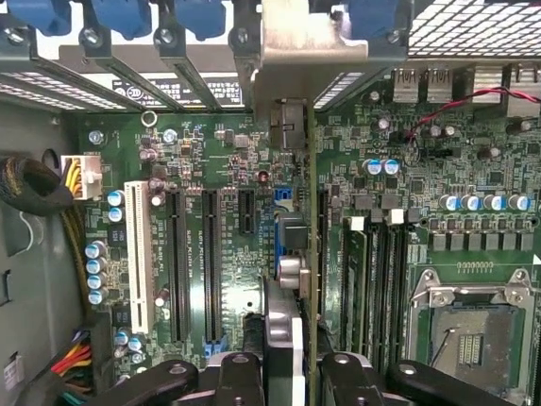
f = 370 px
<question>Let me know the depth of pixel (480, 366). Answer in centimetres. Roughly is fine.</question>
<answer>23</answer>
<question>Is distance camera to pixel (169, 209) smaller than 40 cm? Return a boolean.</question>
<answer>True</answer>
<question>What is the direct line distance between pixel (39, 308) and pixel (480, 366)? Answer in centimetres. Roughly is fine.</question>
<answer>25</answer>
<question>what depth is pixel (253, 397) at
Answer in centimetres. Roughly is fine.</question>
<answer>8</answer>
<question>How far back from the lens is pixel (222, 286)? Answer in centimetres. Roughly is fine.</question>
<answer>22</answer>
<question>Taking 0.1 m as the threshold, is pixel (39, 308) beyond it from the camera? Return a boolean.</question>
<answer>True</answer>
